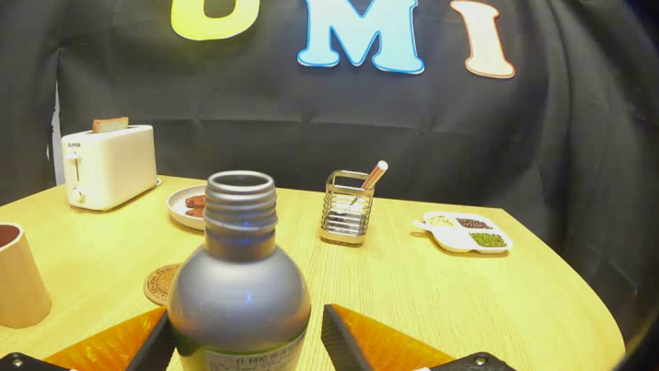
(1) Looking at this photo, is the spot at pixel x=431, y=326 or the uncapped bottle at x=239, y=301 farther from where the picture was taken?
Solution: The spot at pixel x=431, y=326
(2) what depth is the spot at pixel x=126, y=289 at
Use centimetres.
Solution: 25.4 centimetres
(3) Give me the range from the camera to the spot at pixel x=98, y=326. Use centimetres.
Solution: 18.5 centimetres
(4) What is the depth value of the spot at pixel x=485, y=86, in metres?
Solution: 0.693 metres
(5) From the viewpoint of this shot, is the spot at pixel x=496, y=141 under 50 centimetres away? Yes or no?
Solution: No
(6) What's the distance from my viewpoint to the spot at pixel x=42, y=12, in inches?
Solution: 21.9 inches
